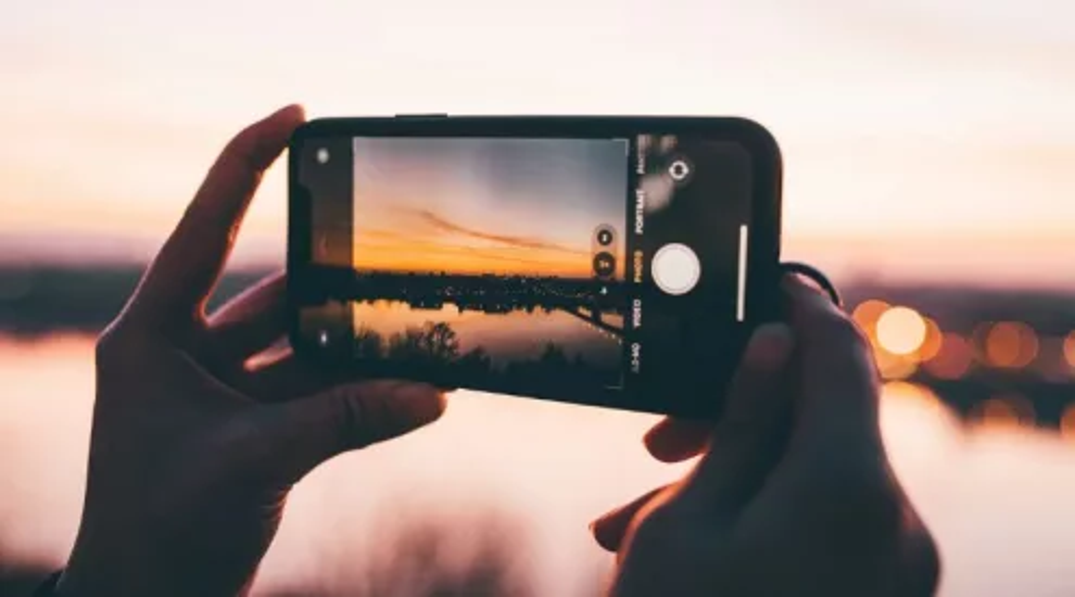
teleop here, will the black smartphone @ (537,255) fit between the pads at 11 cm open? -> yep
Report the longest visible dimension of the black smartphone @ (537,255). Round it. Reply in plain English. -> It's 15 cm long.
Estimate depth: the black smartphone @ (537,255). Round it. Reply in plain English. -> The camera is 47 cm from the black smartphone @ (537,255).
